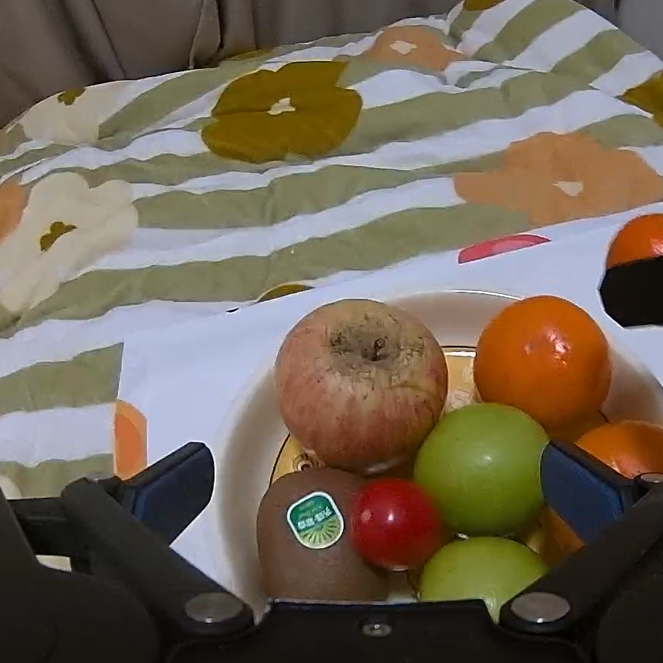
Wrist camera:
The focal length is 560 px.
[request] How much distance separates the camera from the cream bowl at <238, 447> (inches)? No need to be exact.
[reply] roughly 9 inches
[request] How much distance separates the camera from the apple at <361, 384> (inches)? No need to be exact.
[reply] roughly 8 inches
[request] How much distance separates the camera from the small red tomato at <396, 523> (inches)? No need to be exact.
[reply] roughly 7 inches
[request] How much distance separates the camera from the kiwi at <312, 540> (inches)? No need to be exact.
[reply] roughly 7 inches
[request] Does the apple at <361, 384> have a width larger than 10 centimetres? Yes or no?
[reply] no
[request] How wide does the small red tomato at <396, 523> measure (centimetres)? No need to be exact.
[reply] roughly 3 centimetres
